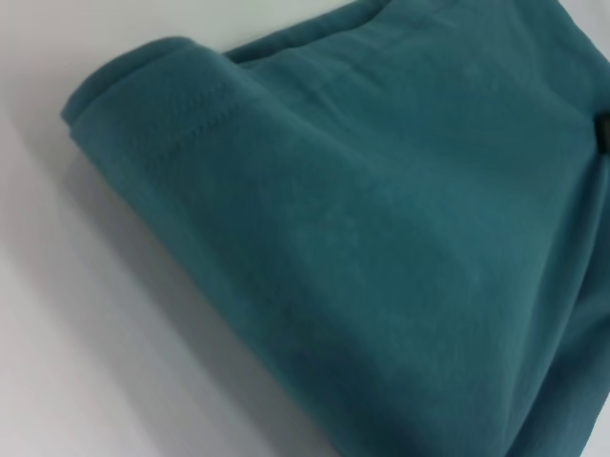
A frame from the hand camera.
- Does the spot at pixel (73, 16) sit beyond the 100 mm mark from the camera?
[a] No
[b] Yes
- b
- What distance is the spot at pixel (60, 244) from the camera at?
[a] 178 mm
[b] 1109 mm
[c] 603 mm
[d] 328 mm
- a
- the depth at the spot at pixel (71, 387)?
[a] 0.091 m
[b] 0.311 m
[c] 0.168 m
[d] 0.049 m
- c
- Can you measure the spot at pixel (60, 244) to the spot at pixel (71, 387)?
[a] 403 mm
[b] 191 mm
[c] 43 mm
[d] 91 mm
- c
